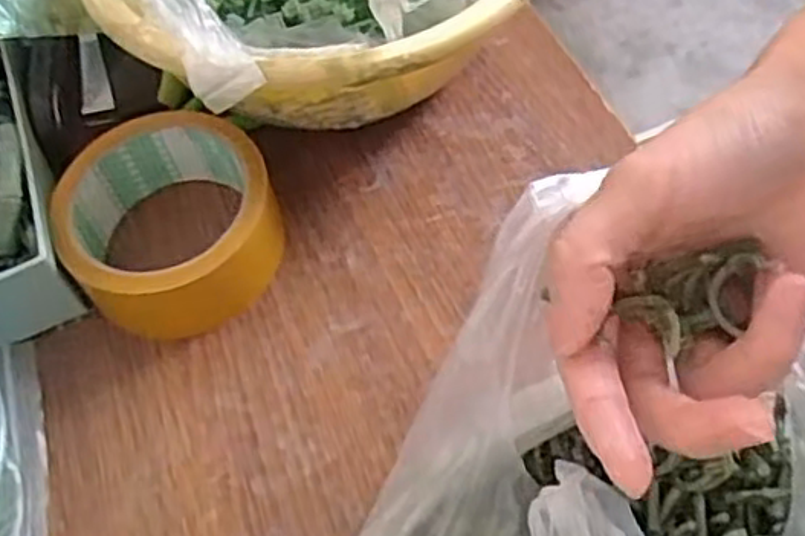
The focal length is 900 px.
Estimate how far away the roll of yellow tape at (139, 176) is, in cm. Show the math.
Opposite edges: (50, 226), (283, 226)
Real size ≈ 10.6 cm
Size in pixels = 283 - 50 = 233 px
Distance = focal length · real size / size in pixels = 900 · 10.6 / 233 = 40.9 cm
